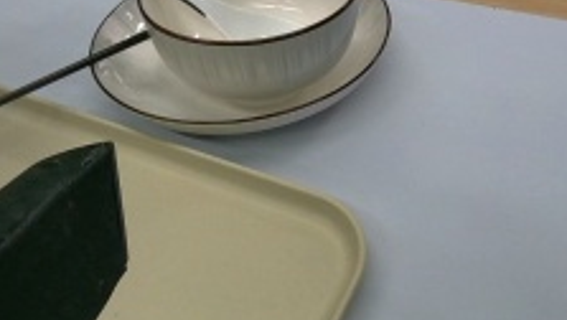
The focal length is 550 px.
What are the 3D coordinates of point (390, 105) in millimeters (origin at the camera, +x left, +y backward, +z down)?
(-62, -313, -32)

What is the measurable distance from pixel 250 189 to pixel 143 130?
3.36 inches

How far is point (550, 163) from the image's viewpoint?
10.58 inches

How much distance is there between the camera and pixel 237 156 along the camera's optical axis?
29.8 cm

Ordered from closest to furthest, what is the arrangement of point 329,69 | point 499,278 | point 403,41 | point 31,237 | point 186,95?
point 31,237
point 499,278
point 329,69
point 186,95
point 403,41

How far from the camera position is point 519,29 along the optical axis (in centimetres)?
35.3

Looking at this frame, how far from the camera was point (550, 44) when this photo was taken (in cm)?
33.7

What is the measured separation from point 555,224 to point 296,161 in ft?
0.423

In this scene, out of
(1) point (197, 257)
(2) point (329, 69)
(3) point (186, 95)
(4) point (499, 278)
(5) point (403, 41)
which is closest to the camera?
(4) point (499, 278)

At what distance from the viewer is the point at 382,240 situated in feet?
0.821

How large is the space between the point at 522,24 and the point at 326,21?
177 mm

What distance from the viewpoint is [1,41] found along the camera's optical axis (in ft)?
1.340

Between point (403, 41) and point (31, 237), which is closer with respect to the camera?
point (31, 237)

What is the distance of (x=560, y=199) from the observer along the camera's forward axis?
0.830 ft

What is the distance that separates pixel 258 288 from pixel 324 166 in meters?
0.076

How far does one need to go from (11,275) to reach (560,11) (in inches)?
16.78

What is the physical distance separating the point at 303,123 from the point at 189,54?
8.0 centimetres

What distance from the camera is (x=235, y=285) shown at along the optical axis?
24.0 cm

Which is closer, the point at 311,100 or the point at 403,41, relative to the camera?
the point at 311,100

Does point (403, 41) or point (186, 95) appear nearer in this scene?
point (186, 95)

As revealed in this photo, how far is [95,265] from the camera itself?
0.086m

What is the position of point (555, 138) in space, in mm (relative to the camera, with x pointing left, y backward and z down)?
(-144, -280, -11)

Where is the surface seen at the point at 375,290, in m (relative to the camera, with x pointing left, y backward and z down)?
(-0.039, -0.233, 0.055)
